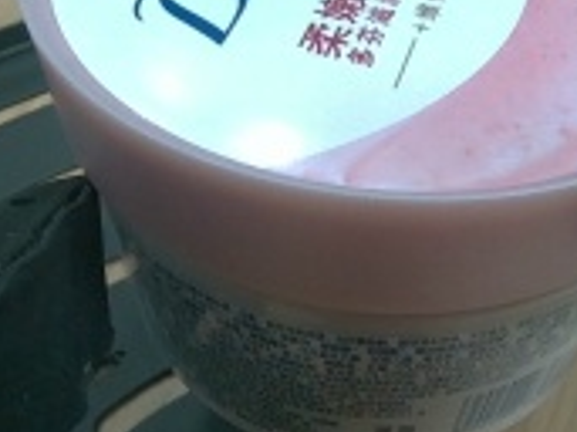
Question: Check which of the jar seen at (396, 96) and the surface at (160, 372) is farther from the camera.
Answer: The surface at (160, 372) sits farther back.

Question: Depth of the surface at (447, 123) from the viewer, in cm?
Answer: Somewhere near 6.5 cm.

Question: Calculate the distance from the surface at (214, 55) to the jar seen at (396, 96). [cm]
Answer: My estimate is 1.8 cm.

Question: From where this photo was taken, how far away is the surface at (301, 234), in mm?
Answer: Estimated at 64 mm.

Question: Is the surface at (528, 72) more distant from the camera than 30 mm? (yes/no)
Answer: yes

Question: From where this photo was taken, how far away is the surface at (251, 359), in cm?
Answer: Roughly 8.7 cm from the viewpoint.

